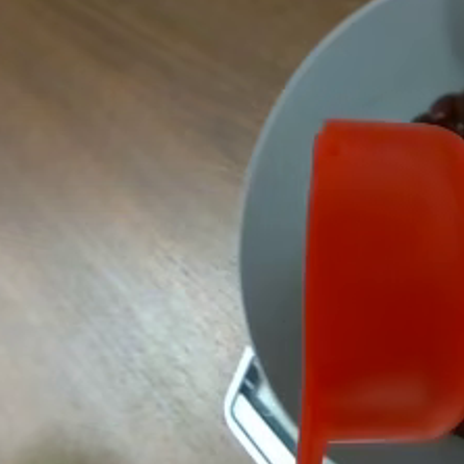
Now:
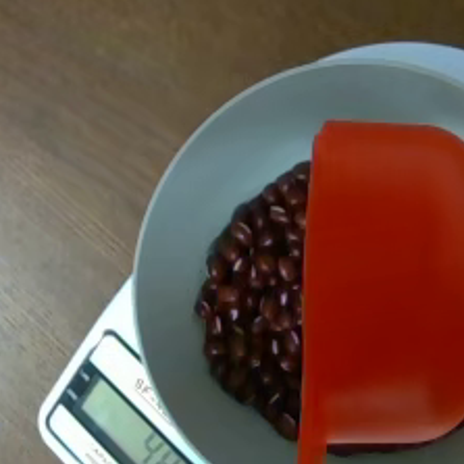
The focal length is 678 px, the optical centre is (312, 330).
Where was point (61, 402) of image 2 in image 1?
[240, 391]
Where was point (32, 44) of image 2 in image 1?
[213, 63]
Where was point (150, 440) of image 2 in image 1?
hidden
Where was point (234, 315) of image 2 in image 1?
hidden
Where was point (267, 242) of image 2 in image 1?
hidden
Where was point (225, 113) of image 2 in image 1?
[303, 72]
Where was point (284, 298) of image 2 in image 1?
hidden
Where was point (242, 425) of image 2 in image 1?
hidden
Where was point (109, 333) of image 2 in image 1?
hidden
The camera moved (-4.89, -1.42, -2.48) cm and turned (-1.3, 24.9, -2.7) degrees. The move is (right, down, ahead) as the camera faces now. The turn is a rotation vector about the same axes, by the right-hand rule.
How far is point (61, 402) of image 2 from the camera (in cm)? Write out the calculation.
In image 1: (240, 391)
Lens distortion: small
With the camera's turn undone = (240, 391) rotated by (1.3, -24.9, 2.7) degrees = (-97, 372)
Parallax in x = -97 - 61 = -158 px
Pixels from centre = -97 - 312 = -409 px
Depth = (focal length * move right - pixels from centre * move ahead) / parallax = (678 * (-4.89) - (-409) * (-2.48)) / (-158) = (-3315.42 - 1014.32) / (-158) = -4329.74 / (-158) = 27.4 cm
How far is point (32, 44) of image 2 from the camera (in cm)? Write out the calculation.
In image 1: (213, 63)
Lens distortion: small
With the camera's turn undone = (213, 63) rotated by (1.3, -24.9, 2.7) degrees = (-118, -18)
Parallax in x = -118 - 32 = -150 px
Pixels from centre = -118 - 312 = -430 px
Depth = (focal length * move right - pixels from centre * move ahead) / parallax = (678 * (-4.89) - (-430) * (-2.48)) / (-150) = (-3315.42 - 1066.4) / (-150) = -4381.82 / (-150) = 29.2 cm
